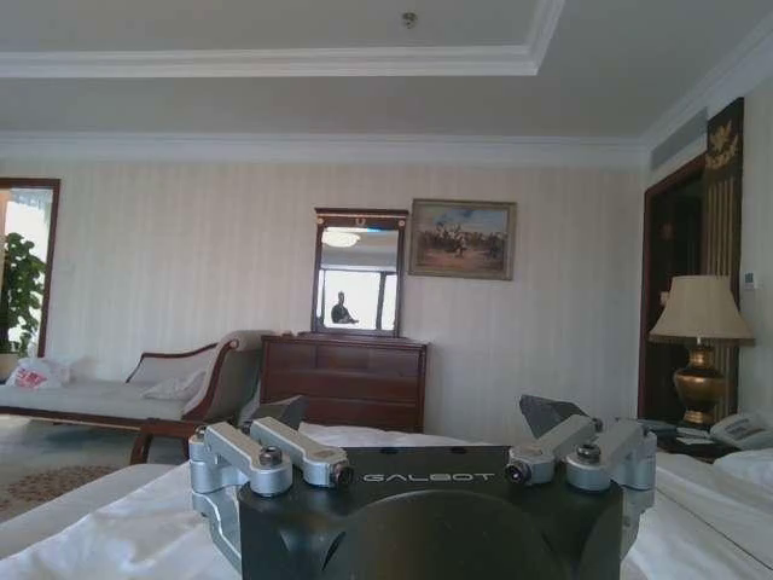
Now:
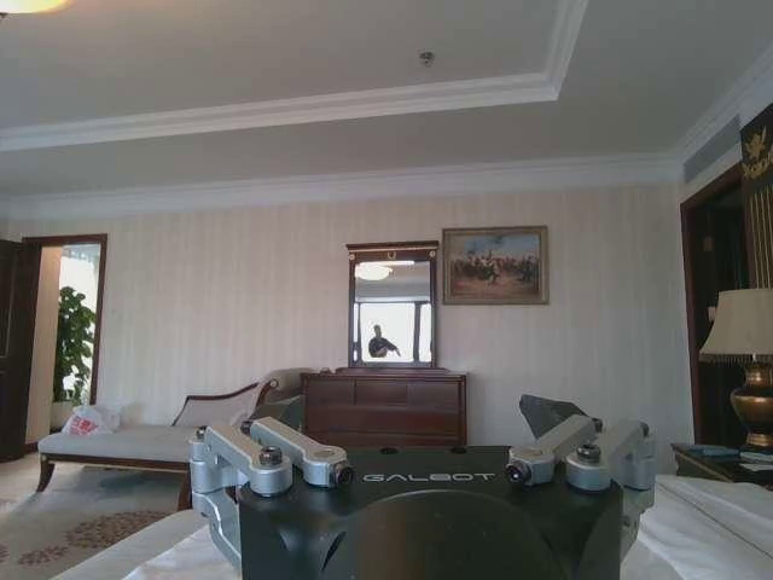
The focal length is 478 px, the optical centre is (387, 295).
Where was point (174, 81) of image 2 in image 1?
[139, 18]
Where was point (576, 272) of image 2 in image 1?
[541, 251]
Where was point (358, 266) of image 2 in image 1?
[325, 231]
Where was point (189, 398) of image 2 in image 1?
[144, 355]
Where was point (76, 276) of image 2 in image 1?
[25, 222]
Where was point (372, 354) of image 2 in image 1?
[334, 320]
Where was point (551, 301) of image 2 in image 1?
[514, 277]
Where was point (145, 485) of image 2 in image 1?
[96, 441]
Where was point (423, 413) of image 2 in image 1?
[383, 381]
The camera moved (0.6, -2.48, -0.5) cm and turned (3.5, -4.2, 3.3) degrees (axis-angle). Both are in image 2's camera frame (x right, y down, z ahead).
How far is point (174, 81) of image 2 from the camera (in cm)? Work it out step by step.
Same point in image 1: (139, 18)
Lens distortion: small
Without the rotation = (139, 18) rotated by (-3.5, 4.2, -3.3) degrees = (175, 77)
Parallax in y = 77 − 81 = -4 px, too small to triangulate
Estimated depth ≈ 280.2 cm
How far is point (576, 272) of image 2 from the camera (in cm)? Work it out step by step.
Same point in image 1: (541, 251)
Lens distortion: small
Without the rotation = (541, 251) rotated by (-3.5, 4.2, -3.3) degrees = (578, 270)
Parallax in x = 578 − 576 = 2 px, too small to triangulate
Estimated depth ≈ 358.8 cm
